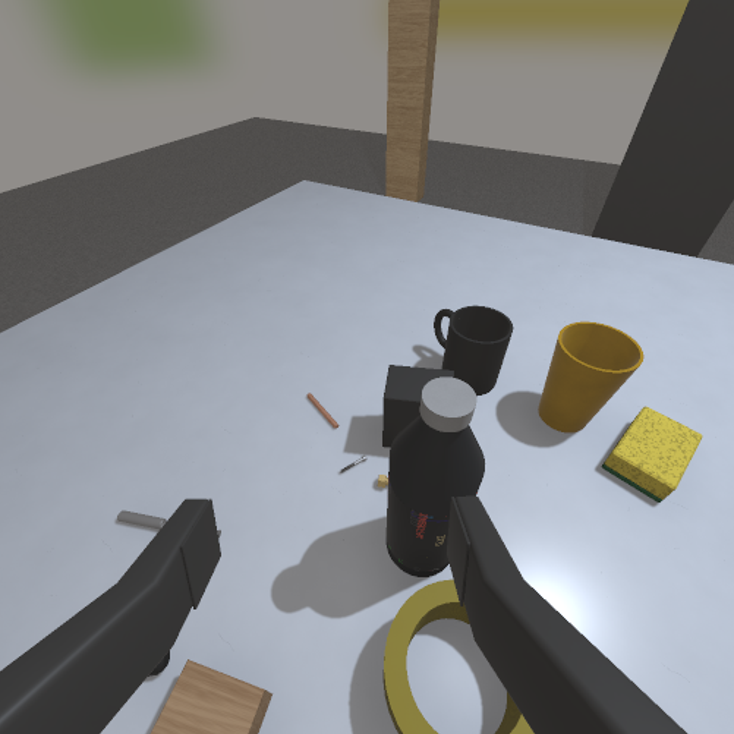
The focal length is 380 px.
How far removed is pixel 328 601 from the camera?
1.019 ft

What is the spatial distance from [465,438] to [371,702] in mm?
211

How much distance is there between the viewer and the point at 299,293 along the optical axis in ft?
2.138

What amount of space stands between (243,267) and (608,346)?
1.990ft

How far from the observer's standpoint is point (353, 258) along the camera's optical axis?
73.7 cm

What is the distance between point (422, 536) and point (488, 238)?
0.687 metres

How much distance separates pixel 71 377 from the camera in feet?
1.687

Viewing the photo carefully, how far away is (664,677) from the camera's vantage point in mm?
268

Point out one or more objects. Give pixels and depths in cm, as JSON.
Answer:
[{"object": "bottle", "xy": [431, 476], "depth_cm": 22.2}, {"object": "block", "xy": [213, 718], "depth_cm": 23.8}, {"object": "mug", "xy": [471, 353], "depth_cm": 42.9}, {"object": "cup", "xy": [585, 383], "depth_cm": 36.6}, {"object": "box", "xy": [405, 397], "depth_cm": 36.3}]

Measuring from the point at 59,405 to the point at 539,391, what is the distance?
606 mm

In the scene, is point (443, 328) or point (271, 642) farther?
point (443, 328)

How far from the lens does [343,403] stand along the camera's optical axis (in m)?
0.469

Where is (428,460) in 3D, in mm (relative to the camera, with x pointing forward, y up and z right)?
(220, -55, 37)

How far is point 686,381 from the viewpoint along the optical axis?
0.484 meters

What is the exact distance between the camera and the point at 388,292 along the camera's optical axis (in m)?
0.649

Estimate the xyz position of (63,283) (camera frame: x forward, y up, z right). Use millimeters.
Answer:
(2265, 492, -1778)

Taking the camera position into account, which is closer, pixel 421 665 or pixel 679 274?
pixel 421 665

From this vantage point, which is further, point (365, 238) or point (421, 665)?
point (365, 238)
